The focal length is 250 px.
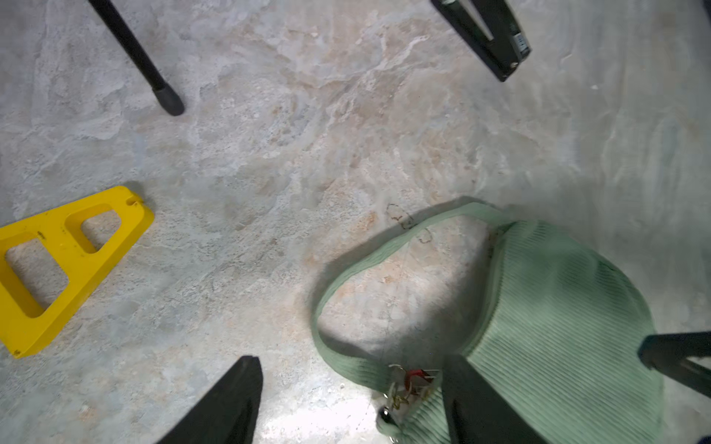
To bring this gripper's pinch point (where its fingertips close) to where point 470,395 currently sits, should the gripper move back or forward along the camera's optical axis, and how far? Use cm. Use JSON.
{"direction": "back", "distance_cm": 2.2}

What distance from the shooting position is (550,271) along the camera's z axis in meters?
0.239

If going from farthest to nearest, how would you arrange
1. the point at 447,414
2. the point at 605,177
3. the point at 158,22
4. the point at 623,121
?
the point at 623,121, the point at 605,177, the point at 158,22, the point at 447,414

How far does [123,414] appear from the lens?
20.0 centimetres

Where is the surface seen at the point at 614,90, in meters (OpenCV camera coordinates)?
(0.393, -0.190, 0.371)

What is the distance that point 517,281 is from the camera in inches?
9.09

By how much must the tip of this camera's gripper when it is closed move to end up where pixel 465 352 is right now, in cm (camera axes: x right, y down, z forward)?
(9.5, 4.8, 11.1)

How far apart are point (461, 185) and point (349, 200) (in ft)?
0.450

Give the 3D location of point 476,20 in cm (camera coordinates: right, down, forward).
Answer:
(16.4, -25.0, 32.4)

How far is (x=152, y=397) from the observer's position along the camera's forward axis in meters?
0.205

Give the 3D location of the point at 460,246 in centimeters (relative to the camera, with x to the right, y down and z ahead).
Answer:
(12.2, 2.1, 27.9)

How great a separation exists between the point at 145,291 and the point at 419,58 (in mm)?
384

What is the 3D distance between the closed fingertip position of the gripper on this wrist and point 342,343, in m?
0.153

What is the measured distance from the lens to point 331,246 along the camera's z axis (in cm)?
25.4

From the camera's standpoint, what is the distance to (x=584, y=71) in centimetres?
36.8

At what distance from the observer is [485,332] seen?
8.25 inches

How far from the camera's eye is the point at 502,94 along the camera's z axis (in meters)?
0.333

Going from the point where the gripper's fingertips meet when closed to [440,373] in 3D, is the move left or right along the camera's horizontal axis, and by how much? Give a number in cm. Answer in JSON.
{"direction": "right", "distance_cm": 8.0}

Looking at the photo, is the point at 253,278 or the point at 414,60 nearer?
the point at 253,278

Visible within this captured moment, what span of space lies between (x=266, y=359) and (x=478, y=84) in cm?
39.3

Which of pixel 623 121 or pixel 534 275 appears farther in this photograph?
pixel 623 121

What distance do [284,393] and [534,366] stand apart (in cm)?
21.5

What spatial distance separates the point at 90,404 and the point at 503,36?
1.779 feet

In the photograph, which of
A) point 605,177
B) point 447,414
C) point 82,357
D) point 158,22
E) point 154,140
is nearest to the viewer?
point 447,414

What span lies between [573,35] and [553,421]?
1.603 feet

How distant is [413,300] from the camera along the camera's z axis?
10.14 inches

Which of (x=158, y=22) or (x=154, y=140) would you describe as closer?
(x=154, y=140)
